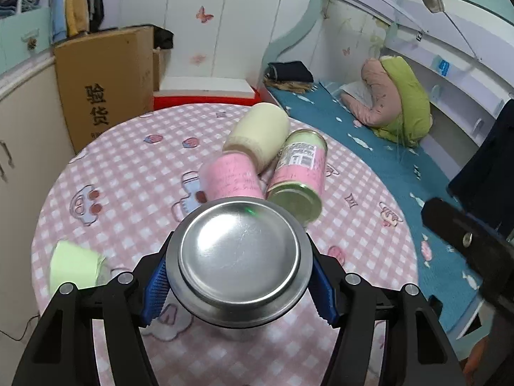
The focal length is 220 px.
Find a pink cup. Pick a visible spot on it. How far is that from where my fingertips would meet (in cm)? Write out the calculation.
Where the fingertips would meet: at (239, 236), depth ≈ 13.1 cm
Pink cup: at (230, 174), depth ≈ 22.4 cm
Forward = object depth − fingertip depth = 22.4 − 13.1 = 9.3 cm
Right of the fingertips ≈ -0.9 cm
Down from the fingertips ≈ -4.0 cm
Total distance = √(forward² + right² + down²) = √(9.3² + (-0.9)² + (-4.0)²) = 10.2 cm
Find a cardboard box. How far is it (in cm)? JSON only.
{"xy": [104, 72], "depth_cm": 71.9}
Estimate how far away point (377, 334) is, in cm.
15.5
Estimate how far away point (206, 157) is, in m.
0.327
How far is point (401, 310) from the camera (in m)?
0.053
